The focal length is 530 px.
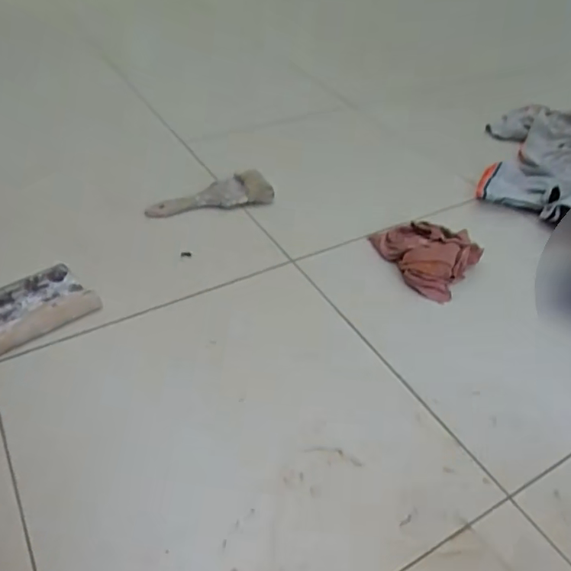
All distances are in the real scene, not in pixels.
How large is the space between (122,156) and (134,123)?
85 mm

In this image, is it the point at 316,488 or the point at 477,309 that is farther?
the point at 477,309

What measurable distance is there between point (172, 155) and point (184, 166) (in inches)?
1.29

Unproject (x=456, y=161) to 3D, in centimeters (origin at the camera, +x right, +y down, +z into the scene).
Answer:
(39.9, -29.0, 124.9)

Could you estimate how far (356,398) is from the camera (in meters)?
0.59

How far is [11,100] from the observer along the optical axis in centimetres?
117.8

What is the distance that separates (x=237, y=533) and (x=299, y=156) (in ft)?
3.58

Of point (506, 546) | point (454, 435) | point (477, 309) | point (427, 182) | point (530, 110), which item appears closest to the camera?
point (506, 546)

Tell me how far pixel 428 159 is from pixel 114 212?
792 mm

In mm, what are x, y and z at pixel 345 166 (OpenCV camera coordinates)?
(153, -306, 1365)

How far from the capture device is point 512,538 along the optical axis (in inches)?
18.87

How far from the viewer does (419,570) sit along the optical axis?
1.499 ft

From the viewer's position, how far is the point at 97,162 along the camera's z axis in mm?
1188

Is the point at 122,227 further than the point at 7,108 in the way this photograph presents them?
No

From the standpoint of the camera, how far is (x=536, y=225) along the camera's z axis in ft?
2.88

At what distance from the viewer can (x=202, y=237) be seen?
2.556ft

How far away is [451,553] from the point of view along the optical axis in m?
0.47

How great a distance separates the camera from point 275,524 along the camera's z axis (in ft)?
1.58

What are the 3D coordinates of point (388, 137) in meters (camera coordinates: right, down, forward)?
(0.240, -0.345, 1.246)

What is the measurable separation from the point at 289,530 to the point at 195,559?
0.08 m

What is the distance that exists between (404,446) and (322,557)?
0.14 meters

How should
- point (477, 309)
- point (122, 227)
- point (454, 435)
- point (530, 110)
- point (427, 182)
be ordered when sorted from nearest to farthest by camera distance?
point (454, 435), point (477, 309), point (122, 227), point (530, 110), point (427, 182)

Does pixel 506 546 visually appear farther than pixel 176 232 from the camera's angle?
No
